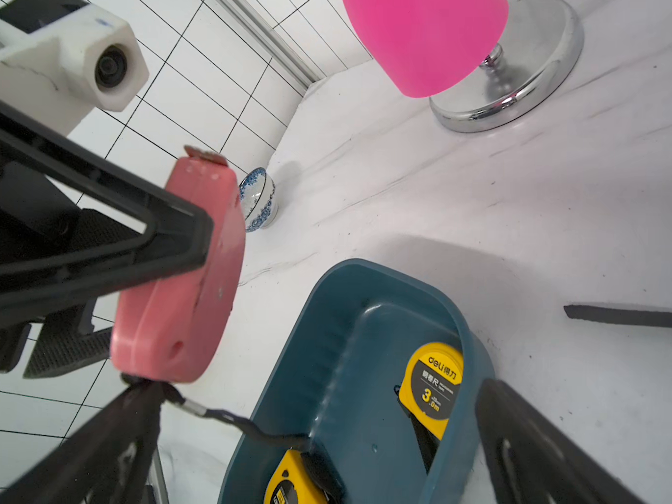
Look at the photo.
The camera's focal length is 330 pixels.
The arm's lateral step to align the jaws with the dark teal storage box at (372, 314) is 5 cm right.
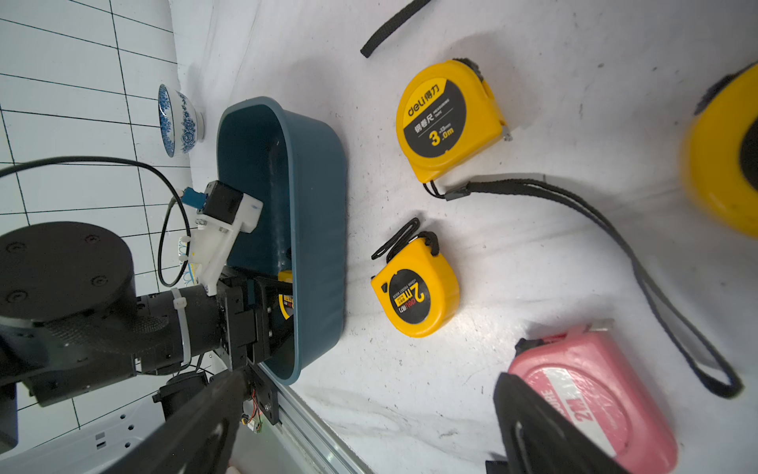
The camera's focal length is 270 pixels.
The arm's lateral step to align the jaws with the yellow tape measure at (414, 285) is 3 cm right.
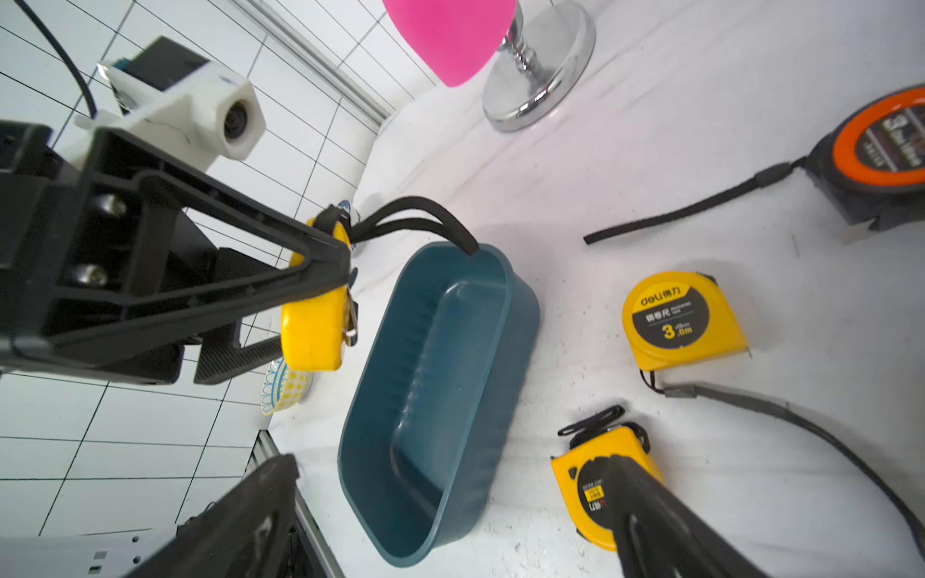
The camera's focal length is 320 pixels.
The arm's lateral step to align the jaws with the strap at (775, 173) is 20 cm right.
